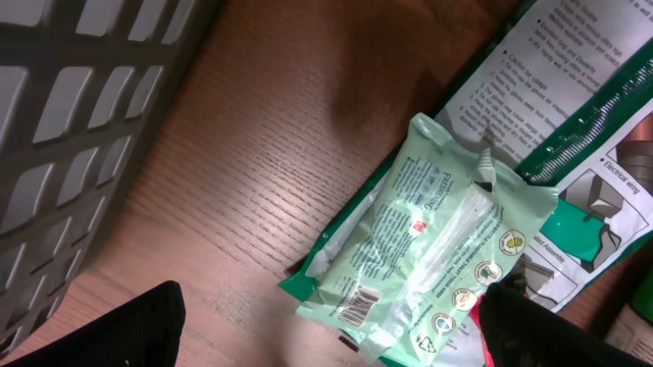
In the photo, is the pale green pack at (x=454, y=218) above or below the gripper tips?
The pale green pack at (x=454, y=218) appears above the gripper tips in the photo.
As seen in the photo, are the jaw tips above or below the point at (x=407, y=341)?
The jaw tips appear above the point at (x=407, y=341) in the photo.
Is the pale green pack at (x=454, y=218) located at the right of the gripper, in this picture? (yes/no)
Yes
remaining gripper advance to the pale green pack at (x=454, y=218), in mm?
65 mm along the approach axis.
